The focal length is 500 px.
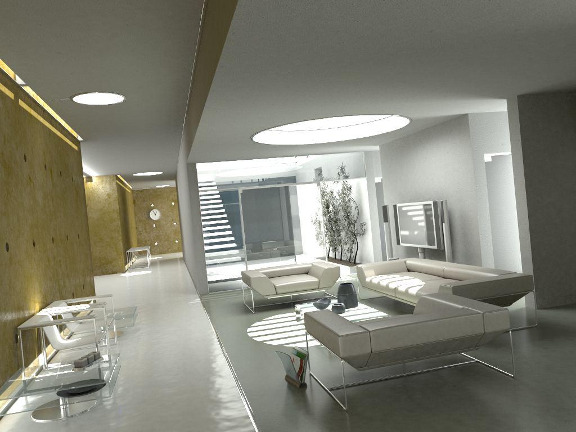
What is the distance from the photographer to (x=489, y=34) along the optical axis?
370 cm

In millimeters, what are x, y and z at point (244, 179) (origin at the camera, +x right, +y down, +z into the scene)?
(-917, -775, 10494)

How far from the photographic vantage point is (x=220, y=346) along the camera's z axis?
598 centimetres

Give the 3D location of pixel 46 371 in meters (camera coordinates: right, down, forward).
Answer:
(-2.19, 1.41, 4.52)

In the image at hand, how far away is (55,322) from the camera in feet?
16.2

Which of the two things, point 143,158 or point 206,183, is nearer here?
point 206,183

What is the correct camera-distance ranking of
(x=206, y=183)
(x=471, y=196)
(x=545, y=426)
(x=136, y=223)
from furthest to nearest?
(x=136, y=223) > (x=206, y=183) > (x=471, y=196) > (x=545, y=426)

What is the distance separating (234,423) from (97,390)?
1.26 meters

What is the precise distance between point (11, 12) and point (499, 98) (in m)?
5.42

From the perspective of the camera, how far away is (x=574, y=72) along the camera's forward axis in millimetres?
5258

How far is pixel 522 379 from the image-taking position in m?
4.03

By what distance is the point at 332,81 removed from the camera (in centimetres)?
467

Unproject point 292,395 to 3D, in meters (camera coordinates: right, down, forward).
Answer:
(0.04, 1.50, 4.17)

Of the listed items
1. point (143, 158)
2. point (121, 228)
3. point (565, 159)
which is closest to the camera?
point (565, 159)

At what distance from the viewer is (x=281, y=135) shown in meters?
8.66

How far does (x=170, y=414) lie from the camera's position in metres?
4.01

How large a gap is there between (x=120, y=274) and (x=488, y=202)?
487 inches

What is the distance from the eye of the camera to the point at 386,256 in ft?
37.5

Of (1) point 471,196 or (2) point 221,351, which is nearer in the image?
(2) point 221,351

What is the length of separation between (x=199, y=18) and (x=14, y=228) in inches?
113

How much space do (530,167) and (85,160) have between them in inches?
409

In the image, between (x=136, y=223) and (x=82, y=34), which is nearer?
(x=82, y=34)

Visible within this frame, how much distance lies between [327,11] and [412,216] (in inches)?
245
